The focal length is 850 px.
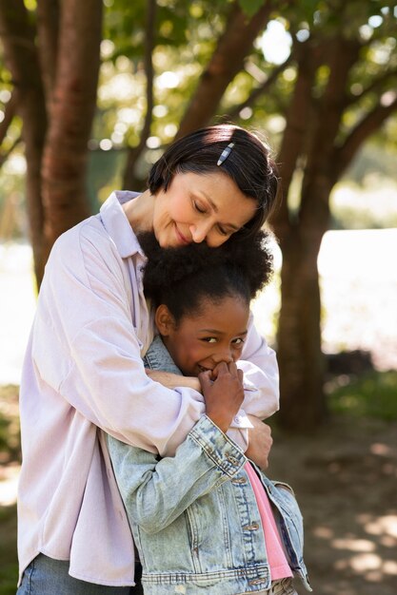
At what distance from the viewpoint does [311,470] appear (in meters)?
6.95

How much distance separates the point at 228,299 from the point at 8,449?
5664mm

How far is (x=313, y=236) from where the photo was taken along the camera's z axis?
7.47m

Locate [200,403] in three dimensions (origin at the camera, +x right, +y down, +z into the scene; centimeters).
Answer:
(0, 27, 213)

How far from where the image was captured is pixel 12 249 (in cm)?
2844

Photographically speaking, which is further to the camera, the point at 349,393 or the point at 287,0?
the point at 349,393

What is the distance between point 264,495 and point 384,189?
43363 mm

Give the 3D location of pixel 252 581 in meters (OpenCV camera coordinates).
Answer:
(0.14, 0.71, 2.12)

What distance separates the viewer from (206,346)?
232 cm

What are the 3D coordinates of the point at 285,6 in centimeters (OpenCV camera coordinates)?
(48, -160, 465)

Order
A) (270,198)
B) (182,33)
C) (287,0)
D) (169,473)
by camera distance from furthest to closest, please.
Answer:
(182,33) > (287,0) > (270,198) > (169,473)

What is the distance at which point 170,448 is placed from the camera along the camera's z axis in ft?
6.79

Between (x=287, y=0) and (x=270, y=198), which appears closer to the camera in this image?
(x=270, y=198)

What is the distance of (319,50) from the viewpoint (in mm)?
6723

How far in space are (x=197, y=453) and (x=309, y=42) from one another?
499cm

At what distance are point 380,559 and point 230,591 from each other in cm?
347

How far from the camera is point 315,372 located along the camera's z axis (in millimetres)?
7750

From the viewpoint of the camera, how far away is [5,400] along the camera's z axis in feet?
31.1

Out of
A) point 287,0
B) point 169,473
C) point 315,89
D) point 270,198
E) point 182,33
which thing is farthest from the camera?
point 315,89

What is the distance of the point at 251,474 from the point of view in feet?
7.45

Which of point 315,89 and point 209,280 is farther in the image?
point 315,89

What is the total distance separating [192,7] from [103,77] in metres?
5.30

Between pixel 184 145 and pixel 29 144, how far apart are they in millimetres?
2616
